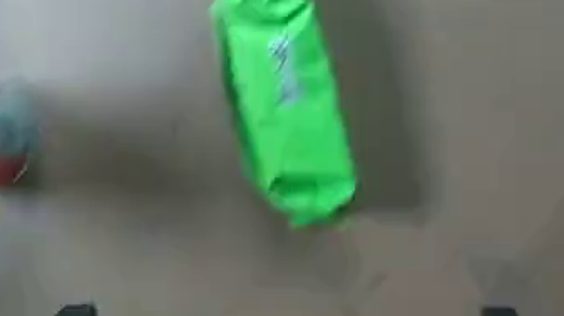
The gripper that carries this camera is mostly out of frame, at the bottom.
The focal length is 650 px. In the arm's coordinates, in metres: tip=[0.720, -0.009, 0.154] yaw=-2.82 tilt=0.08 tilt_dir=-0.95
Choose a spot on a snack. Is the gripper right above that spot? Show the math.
Snack: pixel (282, 86)
Going straight down, the gripper lands at: (316, 215)
Offset right in the image ≈ -0.012 m
Offset up in the image ≈ 0.052 m
Image right, in the arm's axes = (cos(yaw), sin(yaw)) = (cos(-2.82), sin(-2.82)) = (-0.949, -0.316)
Image up, in the arm's axes = (-sin(yaw), cos(yaw)) = (0.316, -0.949)
Move = offset right × image right + offset up × image up = -0.012 × (-0.949, -0.316) + 0.052 × (0.316, -0.949) = (0.028, -0.046) m
Goal = tip + move = (0.720, -0.009) + (0.028, -0.046) = (0.748, -0.055) m
Length of the move = √(0.028² + (-0.046)²) = 0.054 m
Lined up (within 0.02 m)? 0.054 ≥ 0.02, so no
